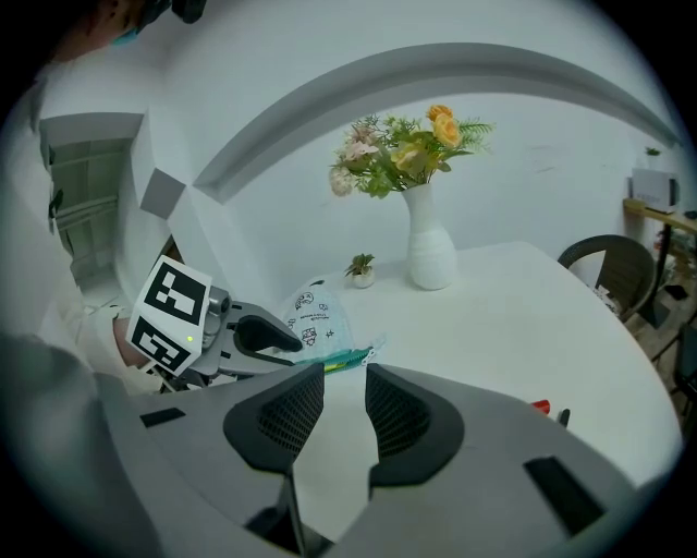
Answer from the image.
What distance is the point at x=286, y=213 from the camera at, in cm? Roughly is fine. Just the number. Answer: 72
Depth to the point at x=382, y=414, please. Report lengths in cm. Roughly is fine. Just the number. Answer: 9
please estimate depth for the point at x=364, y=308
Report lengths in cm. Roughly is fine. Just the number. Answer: 36
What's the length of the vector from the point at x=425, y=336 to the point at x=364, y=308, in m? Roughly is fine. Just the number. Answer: 0.15
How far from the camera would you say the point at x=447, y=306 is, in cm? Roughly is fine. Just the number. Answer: 26
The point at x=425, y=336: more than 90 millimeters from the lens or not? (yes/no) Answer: Yes
